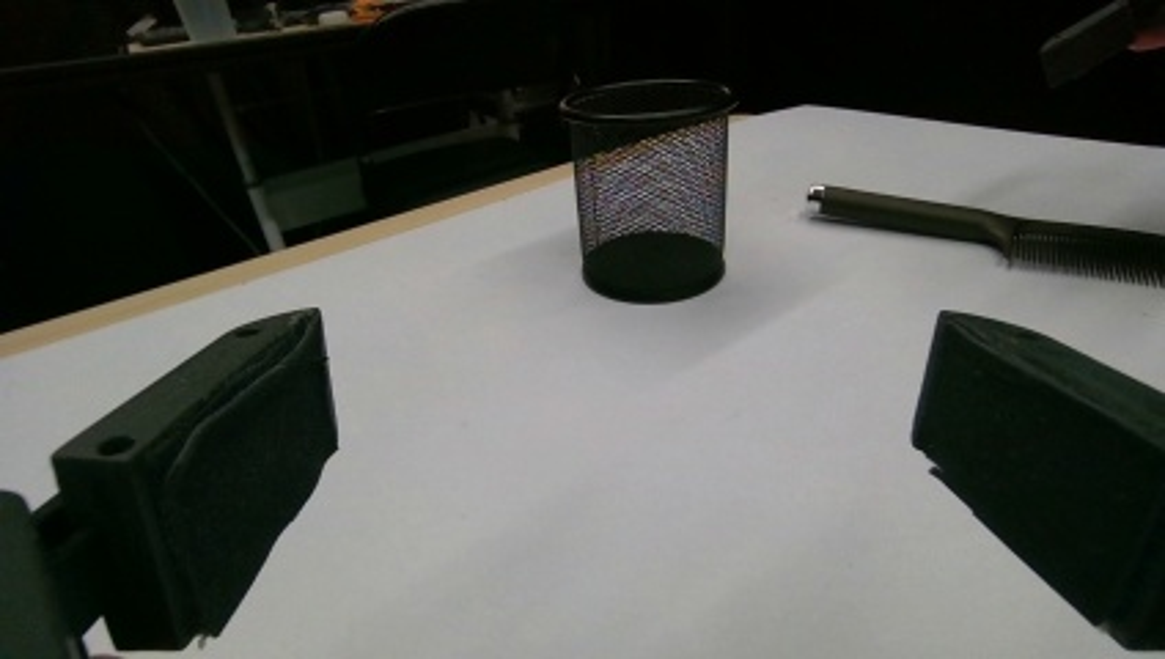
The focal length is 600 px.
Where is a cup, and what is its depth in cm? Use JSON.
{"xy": [649, 124], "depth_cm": 27.1}
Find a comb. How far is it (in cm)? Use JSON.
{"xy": [1103, 253], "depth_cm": 31.9}
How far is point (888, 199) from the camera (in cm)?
36.6
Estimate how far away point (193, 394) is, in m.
0.069
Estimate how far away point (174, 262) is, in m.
1.421
